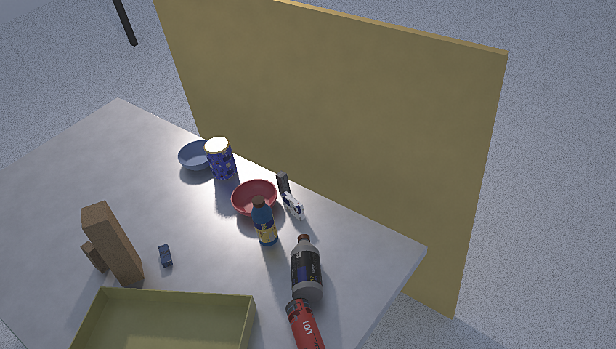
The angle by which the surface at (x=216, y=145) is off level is 0 deg.
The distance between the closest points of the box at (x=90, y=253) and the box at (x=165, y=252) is 127 millimetres.
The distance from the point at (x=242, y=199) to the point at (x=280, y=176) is 135 millimetres.
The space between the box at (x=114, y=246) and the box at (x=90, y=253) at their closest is 25 millimetres.
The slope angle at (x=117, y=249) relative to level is 90 deg.
